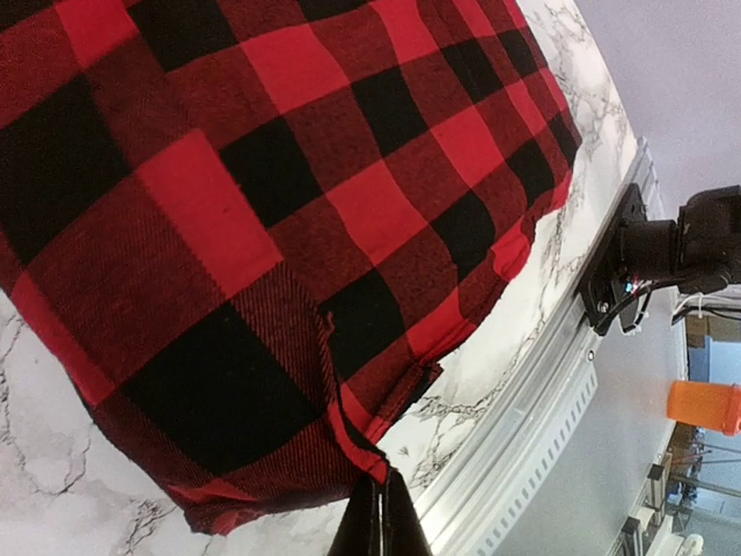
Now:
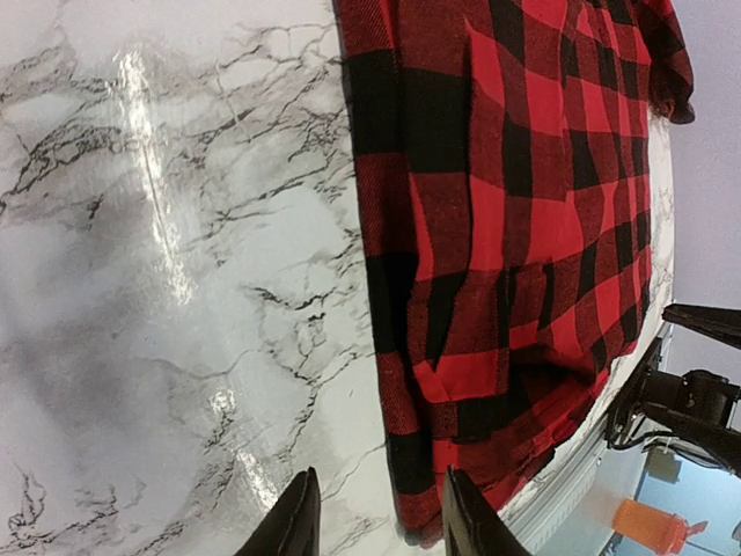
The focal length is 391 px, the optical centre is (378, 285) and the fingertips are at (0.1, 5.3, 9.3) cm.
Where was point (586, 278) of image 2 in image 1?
[391, 121]
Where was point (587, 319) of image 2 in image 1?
[426, 173]
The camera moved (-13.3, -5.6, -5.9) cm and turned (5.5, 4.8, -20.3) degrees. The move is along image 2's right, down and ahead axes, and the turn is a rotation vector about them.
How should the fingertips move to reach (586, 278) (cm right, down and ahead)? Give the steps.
Same point in image 1: (391, 121)
Lens distortion: too large to triangulate
Depth by eye ≈ 25.7 cm
Right of the camera ≈ 15.2 cm
Down from the camera ≈ -0.5 cm
From the fingertips = (right, down, depth) − fingertips = (15.2, -0.5, 25.7) − (0.1, 5.3, 9.3) = (15.1, -5.8, 16.4) cm
If I closed now, would that point be between the fingertips? no
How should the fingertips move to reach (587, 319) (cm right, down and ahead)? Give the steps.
Same point in image 1: (426, 173)
Lens distortion: too large to triangulate
Depth by eye ≈ 26.4 cm
Right of the camera ≈ 15.7 cm
Down from the camera ≈ 2.5 cm
From the fingertips = (right, down, depth) − fingertips = (15.7, 2.5, 26.4) − (0.1, 5.3, 9.3) = (15.6, -2.8, 17.1) cm
If I closed now, would that point be between the fingertips? no
